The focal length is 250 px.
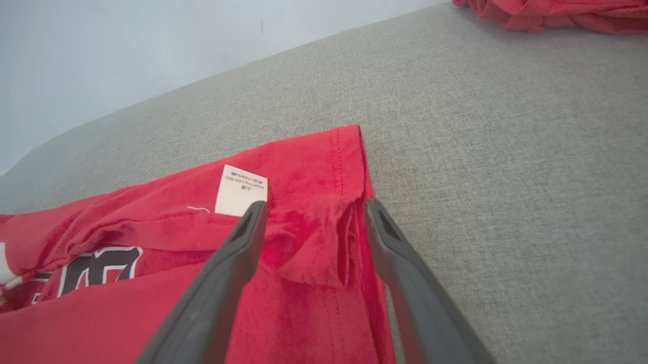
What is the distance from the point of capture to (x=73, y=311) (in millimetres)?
149

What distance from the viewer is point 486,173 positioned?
0.441 ft

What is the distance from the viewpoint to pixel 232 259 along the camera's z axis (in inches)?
3.09

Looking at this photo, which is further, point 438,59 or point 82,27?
point 82,27

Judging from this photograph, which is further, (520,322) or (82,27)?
(82,27)

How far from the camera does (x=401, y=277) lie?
74mm

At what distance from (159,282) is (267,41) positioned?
0.50m

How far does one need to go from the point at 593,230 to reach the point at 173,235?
0.714 feet

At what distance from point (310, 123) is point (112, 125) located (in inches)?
12.20

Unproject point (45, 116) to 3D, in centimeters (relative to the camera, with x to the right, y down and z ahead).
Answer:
(-70.8, -21.8, 60.1)

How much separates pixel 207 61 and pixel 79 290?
507mm

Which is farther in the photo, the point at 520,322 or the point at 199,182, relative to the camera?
the point at 199,182

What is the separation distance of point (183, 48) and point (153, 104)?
9.32 inches

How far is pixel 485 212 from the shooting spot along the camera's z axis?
0.12 m

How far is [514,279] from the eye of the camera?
104 mm

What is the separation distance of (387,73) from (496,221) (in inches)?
6.20

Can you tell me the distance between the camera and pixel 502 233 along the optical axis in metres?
0.12

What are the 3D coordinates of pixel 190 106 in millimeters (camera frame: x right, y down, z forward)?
(-158, -113, 292)

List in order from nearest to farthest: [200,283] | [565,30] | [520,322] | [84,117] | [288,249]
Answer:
[200,283] < [520,322] < [288,249] < [565,30] < [84,117]

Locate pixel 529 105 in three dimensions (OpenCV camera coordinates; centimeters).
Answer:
(12.9, -6.0, 15.3)

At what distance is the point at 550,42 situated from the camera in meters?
0.18

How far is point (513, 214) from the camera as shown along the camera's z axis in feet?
0.39

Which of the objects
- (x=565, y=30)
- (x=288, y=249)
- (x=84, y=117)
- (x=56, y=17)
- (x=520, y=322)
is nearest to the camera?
(x=520, y=322)
